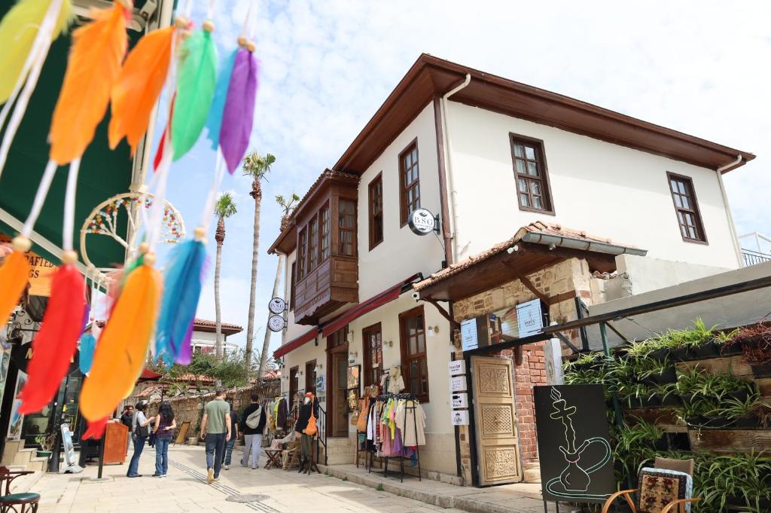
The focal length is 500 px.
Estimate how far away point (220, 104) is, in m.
1.295
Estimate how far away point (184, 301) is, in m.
1.243
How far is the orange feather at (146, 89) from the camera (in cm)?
119.3
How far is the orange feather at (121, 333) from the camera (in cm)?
108.5
